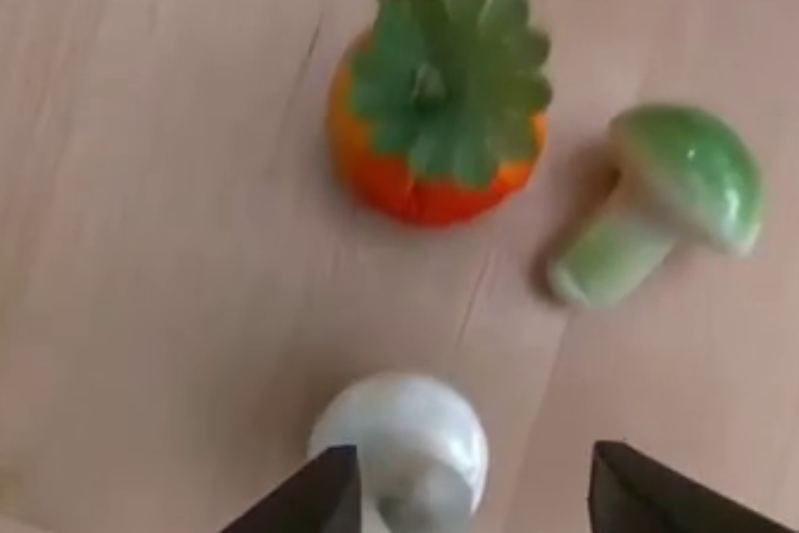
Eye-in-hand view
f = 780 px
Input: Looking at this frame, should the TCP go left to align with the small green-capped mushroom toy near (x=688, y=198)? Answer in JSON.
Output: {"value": false}
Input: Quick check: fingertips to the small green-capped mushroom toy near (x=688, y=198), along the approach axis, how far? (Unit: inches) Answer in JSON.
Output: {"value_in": 0.9}
